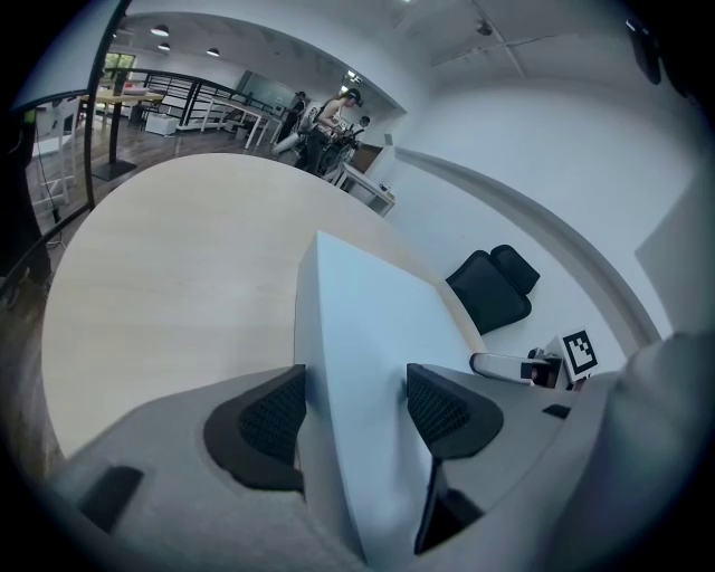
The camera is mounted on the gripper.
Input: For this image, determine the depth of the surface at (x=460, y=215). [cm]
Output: 129.5 cm
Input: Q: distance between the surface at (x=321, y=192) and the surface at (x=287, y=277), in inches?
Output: 16.7 in
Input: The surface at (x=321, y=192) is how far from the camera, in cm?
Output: 50.9 cm
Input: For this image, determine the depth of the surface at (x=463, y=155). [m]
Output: 1.222 m
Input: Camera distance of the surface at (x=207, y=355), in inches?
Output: 3.8 in
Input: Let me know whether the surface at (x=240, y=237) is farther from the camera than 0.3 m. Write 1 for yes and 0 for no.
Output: 0
